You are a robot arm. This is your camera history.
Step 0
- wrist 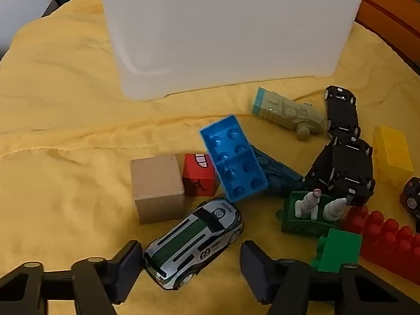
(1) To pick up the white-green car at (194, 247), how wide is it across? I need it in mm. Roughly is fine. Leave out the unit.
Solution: 29
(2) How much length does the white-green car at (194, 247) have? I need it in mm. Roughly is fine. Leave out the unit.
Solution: 62
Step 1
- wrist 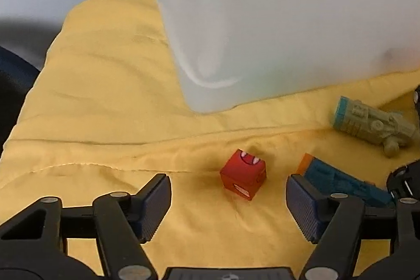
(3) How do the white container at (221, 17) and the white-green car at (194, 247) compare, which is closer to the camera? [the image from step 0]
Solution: white-green car
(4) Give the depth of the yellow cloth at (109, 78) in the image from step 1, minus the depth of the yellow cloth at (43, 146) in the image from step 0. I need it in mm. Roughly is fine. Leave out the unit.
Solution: 81
